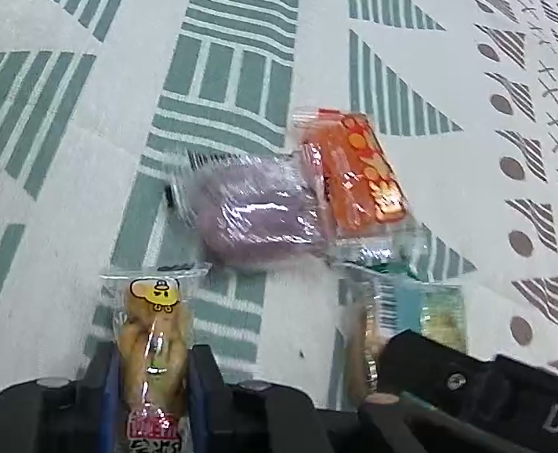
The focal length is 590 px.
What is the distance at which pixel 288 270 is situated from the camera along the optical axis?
20.9 cm

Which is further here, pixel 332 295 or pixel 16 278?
pixel 332 295

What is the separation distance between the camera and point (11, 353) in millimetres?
149

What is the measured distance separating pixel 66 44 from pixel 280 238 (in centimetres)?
11.3

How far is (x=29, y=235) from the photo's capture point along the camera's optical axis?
0.551 feet

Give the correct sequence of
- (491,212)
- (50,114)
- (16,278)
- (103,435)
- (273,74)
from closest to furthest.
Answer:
(103,435), (16,278), (50,114), (273,74), (491,212)

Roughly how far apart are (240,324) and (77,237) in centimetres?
6.0

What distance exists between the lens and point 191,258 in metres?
0.19

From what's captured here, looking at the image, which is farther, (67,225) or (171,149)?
(171,149)

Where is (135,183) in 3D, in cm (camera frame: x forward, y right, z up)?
(19.6, -4.9, 1.5)

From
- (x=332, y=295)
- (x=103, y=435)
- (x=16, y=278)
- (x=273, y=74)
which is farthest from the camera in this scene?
(x=273, y=74)

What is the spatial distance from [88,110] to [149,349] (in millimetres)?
103

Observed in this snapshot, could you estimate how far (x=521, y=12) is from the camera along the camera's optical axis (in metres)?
0.41

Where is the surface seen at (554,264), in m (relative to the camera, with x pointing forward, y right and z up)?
(0.290, 0.150, -0.020)

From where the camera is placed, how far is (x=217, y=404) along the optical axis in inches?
4.25

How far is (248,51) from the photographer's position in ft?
0.84

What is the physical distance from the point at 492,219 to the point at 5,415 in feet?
0.82

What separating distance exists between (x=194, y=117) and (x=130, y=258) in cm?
6.8

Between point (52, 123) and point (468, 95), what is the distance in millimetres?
232

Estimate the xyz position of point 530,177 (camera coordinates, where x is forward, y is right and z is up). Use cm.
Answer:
(31.5, 14.7, 2.7)

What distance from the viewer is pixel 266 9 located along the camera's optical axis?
0.28 m

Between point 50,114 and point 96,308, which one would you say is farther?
point 50,114

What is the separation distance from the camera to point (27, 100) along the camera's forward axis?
190 millimetres
